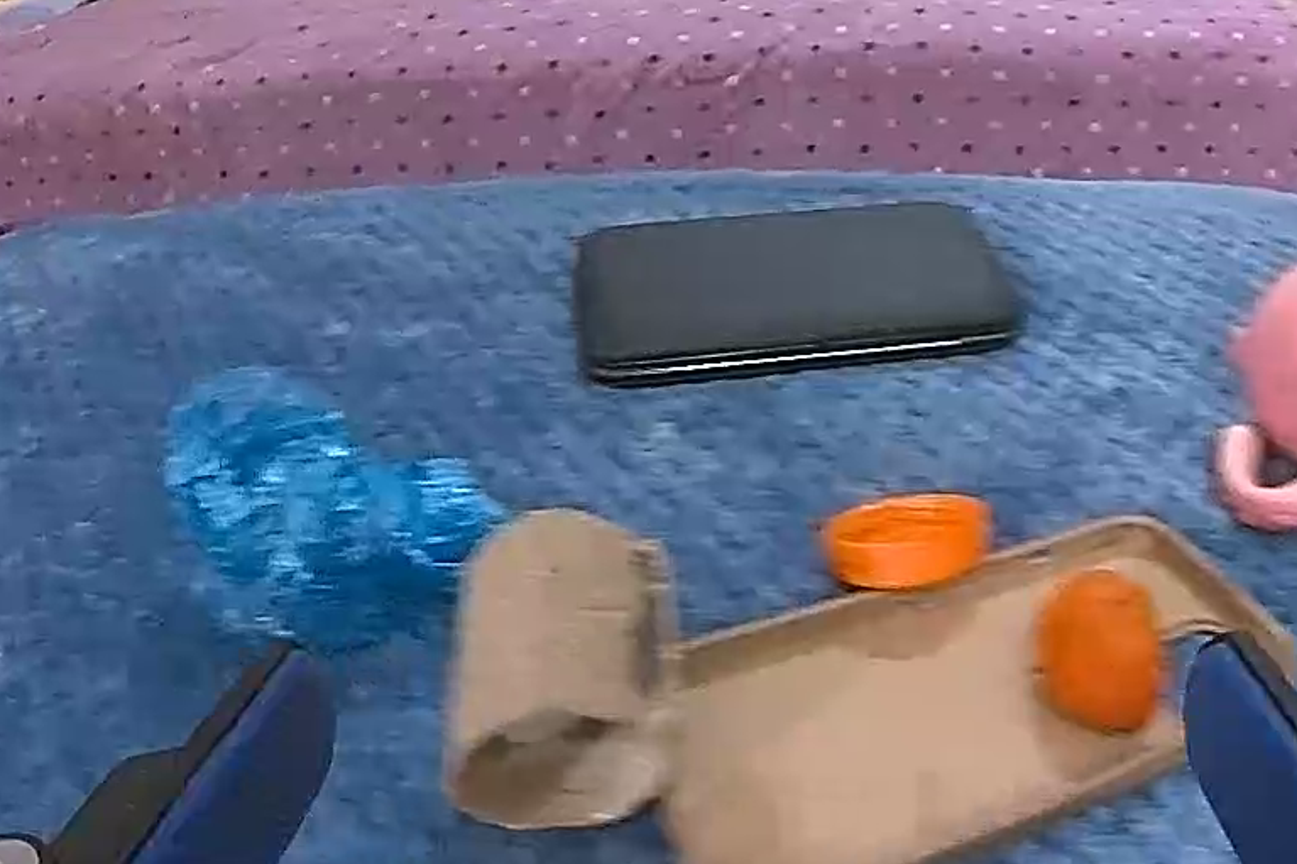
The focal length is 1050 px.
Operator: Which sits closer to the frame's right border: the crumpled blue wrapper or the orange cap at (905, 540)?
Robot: the orange cap
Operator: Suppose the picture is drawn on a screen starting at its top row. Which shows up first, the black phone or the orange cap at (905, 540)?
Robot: the black phone
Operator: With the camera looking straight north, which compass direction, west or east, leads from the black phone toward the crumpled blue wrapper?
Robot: west
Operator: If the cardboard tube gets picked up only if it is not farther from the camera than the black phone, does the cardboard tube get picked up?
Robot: yes
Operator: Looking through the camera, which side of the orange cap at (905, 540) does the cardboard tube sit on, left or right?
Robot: left
